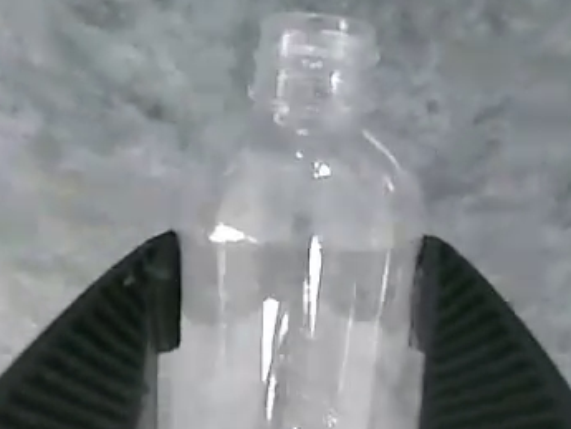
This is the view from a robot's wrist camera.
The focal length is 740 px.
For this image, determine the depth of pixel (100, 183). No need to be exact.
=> Around 15 cm.
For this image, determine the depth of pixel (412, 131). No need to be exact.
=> Around 14 cm.
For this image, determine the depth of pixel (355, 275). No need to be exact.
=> Around 14 cm.
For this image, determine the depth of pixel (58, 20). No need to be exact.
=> Around 13 cm.
